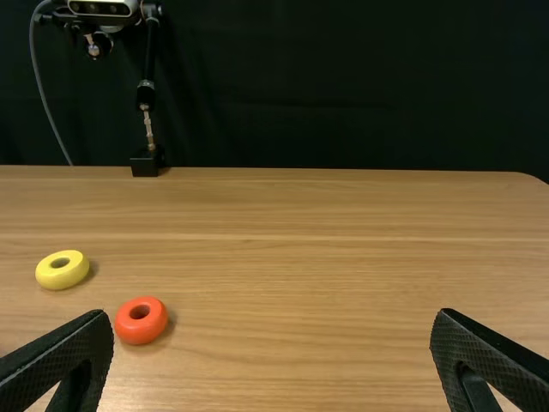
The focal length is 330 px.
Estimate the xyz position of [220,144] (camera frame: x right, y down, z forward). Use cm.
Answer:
(-10.5, -13.7, 72.8)

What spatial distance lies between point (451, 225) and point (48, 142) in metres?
0.81

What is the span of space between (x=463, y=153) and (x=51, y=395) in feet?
2.58

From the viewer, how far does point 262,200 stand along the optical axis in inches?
20.12

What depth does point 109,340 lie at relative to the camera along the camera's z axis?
95mm

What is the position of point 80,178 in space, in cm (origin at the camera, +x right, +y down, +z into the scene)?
(-33.1, -5.0, 58.0)

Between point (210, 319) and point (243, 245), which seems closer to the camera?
point (210, 319)

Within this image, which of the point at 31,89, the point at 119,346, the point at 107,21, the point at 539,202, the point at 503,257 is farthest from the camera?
the point at 31,89

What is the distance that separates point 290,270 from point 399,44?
500 millimetres

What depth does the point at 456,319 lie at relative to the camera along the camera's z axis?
0.269ft

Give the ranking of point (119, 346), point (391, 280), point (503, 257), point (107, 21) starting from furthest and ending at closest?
point (107, 21) > point (503, 257) > point (391, 280) > point (119, 346)

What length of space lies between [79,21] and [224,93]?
28.6cm

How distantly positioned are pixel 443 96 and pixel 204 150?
1.659 feet

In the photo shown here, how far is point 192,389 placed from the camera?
0.808 ft

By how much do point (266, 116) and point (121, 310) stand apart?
1.666 feet

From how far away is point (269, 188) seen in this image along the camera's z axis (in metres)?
0.55

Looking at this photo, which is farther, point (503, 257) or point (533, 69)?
point (533, 69)

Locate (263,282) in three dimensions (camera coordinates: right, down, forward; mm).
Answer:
(-5, 79, 350)

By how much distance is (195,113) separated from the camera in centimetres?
69.9

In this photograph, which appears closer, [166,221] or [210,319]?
[210,319]

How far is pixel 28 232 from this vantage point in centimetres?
43.3

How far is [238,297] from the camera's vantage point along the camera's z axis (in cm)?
33.2

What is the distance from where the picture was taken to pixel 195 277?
1.169ft
